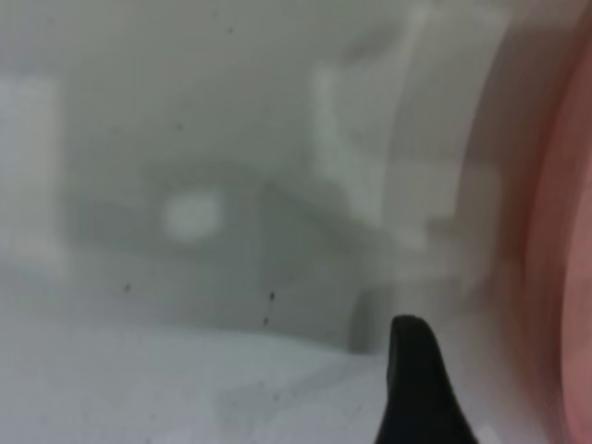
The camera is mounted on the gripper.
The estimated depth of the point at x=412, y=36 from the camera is 12.0cm.
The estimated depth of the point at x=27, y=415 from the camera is 11.3cm.
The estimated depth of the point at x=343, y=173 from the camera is 12.2cm.
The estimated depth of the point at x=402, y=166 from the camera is 12.7cm.
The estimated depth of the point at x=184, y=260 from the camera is 11.5cm.
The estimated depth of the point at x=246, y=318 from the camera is 12.3cm.
